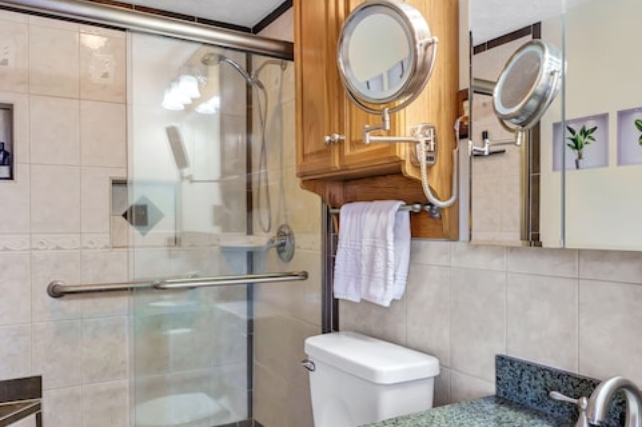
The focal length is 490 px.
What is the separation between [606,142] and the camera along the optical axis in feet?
3.38

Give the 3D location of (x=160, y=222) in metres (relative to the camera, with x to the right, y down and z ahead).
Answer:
(-0.60, 0.03, 1.82)

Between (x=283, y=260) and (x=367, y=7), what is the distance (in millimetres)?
1061

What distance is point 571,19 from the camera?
1100 mm

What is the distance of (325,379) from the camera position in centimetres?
157

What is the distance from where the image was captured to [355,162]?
1.50 meters

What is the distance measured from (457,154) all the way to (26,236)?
2.01m

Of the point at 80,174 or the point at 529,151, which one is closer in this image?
the point at 529,151

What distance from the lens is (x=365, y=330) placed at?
1.80m

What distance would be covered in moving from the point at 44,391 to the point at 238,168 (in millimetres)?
1493

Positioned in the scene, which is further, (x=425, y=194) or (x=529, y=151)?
(x=425, y=194)

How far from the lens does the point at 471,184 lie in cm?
134

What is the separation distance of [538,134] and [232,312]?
1.36 meters

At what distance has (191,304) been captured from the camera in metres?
1.92

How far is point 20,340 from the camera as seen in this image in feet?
7.43

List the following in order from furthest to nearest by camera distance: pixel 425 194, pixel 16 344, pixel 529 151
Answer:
1. pixel 16 344
2. pixel 425 194
3. pixel 529 151

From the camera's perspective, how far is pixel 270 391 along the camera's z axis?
2.10m

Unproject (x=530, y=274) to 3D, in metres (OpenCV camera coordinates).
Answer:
(0.52, 0.15, 1.21)

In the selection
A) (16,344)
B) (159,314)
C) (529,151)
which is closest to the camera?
(529,151)

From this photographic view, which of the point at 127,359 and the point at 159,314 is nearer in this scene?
the point at 159,314

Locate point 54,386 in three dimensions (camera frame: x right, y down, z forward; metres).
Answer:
(-1.30, 0.84, 2.32)

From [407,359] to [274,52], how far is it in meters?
1.20

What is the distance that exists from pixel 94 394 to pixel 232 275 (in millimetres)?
1128
